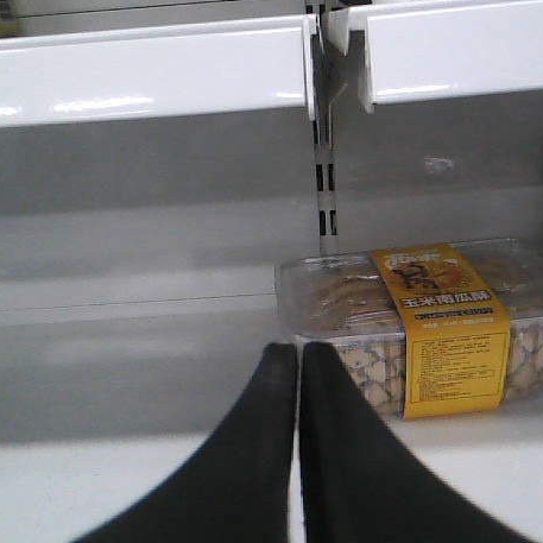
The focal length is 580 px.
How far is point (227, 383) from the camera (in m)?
0.539
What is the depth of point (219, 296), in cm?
66.2
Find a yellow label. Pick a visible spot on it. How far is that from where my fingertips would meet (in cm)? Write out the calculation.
Where the fingertips would meet: pixel (301, 383), depth ≈ 12.0 cm
Yellow label: pixel (455, 320), depth ≈ 43.8 cm
Forward = object depth − fingertip depth = 43.8 − 12.0 = 31.8 cm
Right of the fingertips ≈ 11.5 cm
Down from the fingertips ≈ 3.2 cm
Straight-line distance = √(forward² + right² + down²) = √(31.8² + 11.5² + 3.2²) = 34.0 cm
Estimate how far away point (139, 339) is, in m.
0.627
